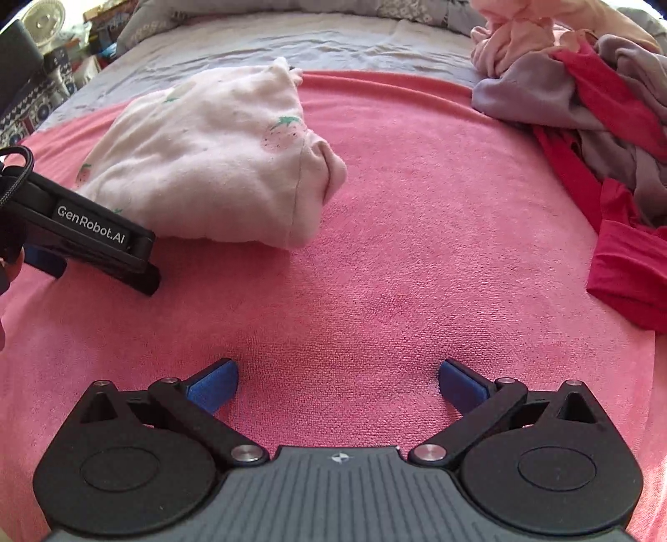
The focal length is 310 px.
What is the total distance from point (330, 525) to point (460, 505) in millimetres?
22

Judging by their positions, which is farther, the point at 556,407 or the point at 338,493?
the point at 556,407

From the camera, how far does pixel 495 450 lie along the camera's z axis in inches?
2.10

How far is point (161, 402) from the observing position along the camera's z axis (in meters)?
0.07

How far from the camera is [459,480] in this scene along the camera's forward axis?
4.8 cm

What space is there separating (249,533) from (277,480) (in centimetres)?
1.4

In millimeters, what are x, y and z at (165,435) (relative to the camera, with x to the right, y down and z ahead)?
(-39, 33, 55)

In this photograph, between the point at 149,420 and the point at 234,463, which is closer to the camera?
the point at 234,463

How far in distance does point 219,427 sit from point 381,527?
44mm

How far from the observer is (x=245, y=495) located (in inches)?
1.70

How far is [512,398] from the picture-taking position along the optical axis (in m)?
0.08

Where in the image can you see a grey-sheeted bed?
(333, 37)

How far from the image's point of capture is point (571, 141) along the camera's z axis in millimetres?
262

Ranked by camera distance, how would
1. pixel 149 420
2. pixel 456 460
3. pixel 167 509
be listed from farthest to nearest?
pixel 149 420
pixel 456 460
pixel 167 509

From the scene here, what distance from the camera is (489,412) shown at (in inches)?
2.80

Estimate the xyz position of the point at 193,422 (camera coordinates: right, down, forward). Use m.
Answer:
(-0.036, 0.033, 0.064)

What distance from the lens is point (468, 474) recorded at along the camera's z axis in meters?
0.05

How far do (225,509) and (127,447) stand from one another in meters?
0.03
